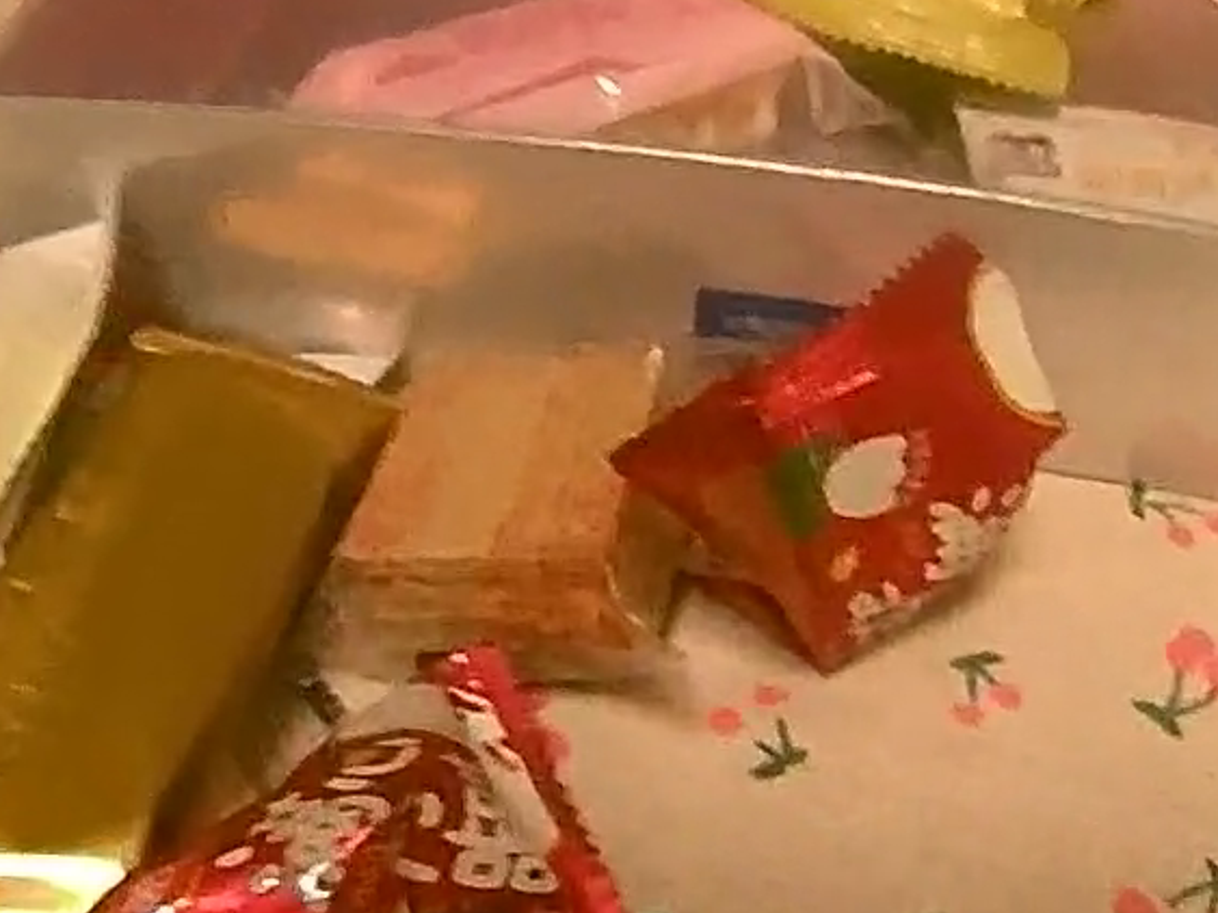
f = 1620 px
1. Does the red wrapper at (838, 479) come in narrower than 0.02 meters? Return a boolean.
False
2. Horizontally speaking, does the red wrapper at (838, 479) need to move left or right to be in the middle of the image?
Left
